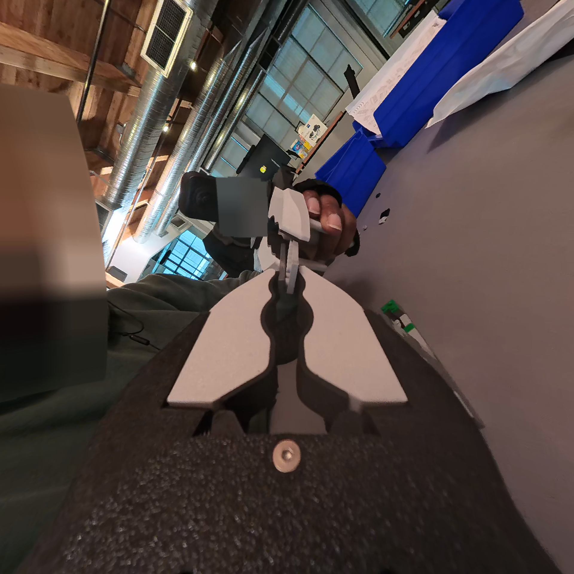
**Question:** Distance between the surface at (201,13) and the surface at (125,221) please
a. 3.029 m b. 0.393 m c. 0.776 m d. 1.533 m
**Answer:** a. 3.029 m

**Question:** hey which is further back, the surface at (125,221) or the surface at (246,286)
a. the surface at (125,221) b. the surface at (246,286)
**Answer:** a. the surface at (125,221)

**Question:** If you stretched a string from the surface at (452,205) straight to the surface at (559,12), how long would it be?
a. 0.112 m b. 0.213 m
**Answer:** b. 0.213 m

